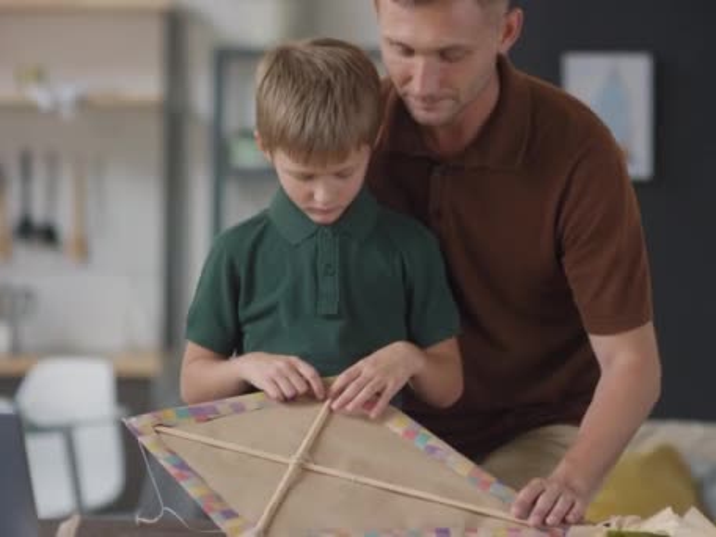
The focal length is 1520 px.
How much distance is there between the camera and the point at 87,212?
6.69m

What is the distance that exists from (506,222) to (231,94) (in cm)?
435

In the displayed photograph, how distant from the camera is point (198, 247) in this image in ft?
21.6

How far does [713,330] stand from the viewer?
16.8ft

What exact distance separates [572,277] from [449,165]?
240 millimetres

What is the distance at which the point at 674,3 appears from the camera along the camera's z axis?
16.7 feet

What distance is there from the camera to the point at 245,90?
645 cm

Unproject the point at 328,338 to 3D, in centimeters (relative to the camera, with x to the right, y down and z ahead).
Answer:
(-4, 9, 190)

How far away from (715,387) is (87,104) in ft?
9.45

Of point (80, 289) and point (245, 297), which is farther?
point (80, 289)

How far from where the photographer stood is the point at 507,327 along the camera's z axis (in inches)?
88.6

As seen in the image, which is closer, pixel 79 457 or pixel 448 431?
pixel 448 431

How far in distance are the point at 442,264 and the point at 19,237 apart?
4.91m

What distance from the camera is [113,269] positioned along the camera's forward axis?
667 cm

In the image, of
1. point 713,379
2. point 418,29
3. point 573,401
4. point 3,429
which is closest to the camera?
point 3,429

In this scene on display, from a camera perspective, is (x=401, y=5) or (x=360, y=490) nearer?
(x=360, y=490)

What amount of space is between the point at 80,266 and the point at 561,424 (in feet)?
15.3

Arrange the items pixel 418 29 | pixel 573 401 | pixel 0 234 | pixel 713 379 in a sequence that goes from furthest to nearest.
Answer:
pixel 0 234 > pixel 713 379 > pixel 573 401 > pixel 418 29

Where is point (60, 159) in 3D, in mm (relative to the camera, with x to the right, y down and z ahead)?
(-1293, -474, 6641)

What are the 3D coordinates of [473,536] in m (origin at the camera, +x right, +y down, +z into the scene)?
(0.12, 0.28, 1.58)

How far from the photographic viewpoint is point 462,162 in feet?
7.26

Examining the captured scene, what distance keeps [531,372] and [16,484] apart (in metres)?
0.92

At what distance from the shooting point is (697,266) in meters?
5.11
